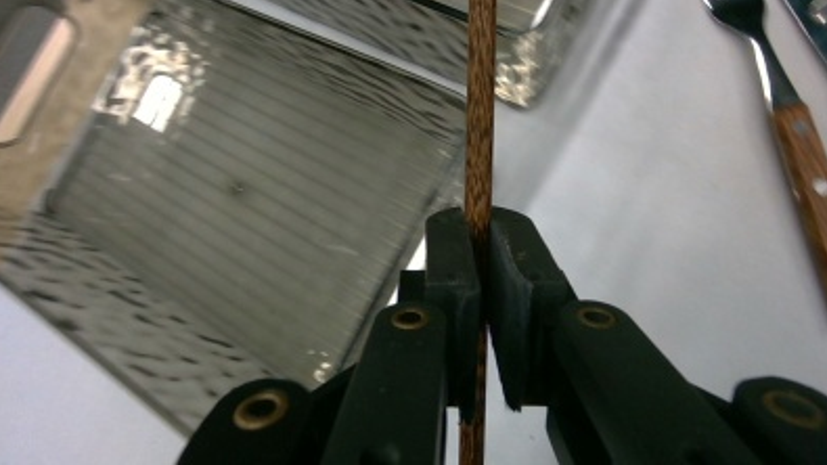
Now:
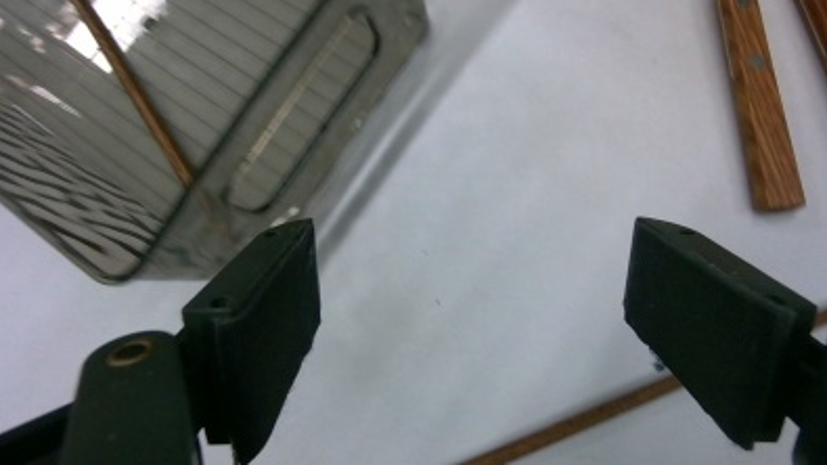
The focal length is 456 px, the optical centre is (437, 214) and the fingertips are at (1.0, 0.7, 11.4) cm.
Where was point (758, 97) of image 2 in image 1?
out of view
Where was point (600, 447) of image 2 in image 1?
out of view
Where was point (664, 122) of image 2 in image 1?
[732, 248]
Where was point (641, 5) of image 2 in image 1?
[695, 131]
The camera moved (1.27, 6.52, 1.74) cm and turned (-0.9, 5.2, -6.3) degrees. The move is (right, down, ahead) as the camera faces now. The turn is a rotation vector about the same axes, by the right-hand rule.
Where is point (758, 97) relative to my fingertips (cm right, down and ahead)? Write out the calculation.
Match in image 1: out of view, so can't triangulate
Depth ≈ 18.4 cm
Right of the camera ≈ 13.1 cm
Down from the camera ≈ -4.8 cm
Offset = (right, down, depth) - fingertips = (13.1, -4.8, 18.4) - (1.0, 0.7, 11.4) = (12.1, -5.5, 7.0) cm
Between the fingers? no
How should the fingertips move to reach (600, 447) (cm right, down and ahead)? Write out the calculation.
Match in image 1: out of view, so can't triangulate
Depth ≈ 17.9 cm
Right of the camera = (x - centre x) × depth / focal length = (600 - 437) × 17.9 / 456 = 6.4 cm
Down from the camera = (y - centre y) × depth / focal length = (447 - 214) × 17.9 / 456 = 9.1 cm
Offset = (right, down, depth) - fingertips = (6.4, 9.1, 17.9) - (1.0, 0.7, 11.4) = (5.4, 8.4, 6.5) cm
Between the fingers? no
